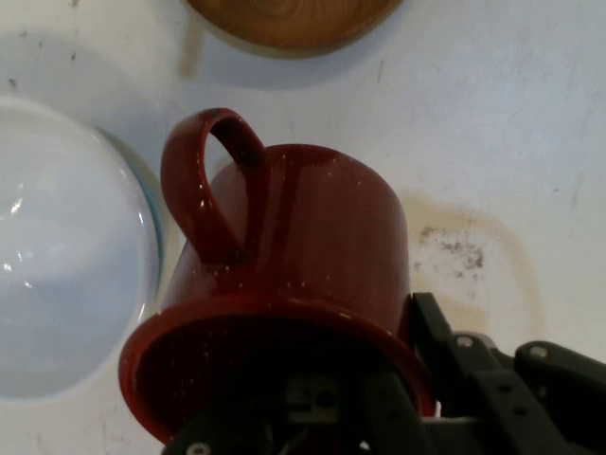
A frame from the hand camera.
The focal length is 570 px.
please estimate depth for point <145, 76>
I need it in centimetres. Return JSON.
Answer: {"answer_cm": 31.8}
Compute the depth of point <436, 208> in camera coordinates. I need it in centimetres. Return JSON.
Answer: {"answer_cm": 29.7}
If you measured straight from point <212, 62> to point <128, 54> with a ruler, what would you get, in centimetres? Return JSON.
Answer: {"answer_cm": 4.8}
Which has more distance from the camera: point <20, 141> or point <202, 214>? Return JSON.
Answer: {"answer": "point <20, 141>"}
